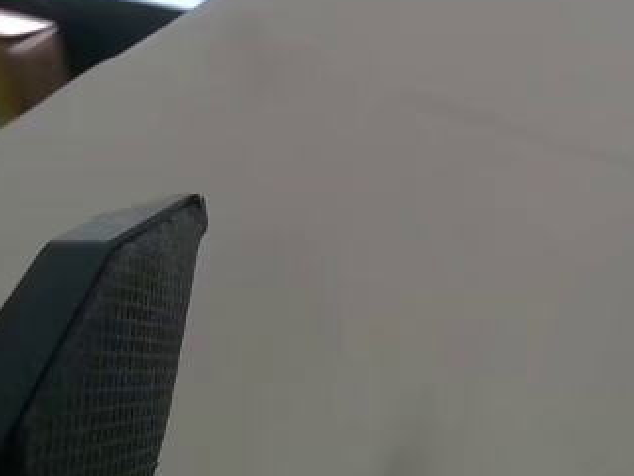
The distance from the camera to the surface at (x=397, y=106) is 30.8 centimeters.
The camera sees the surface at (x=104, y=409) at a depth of 7.4 centimeters.
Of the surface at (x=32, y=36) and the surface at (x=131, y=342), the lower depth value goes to the surface at (x=131, y=342).
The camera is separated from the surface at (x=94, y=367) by 7.2 centimeters.
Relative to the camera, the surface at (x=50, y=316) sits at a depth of 7.1 centimeters.
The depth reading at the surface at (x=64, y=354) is 6.8 centimeters.
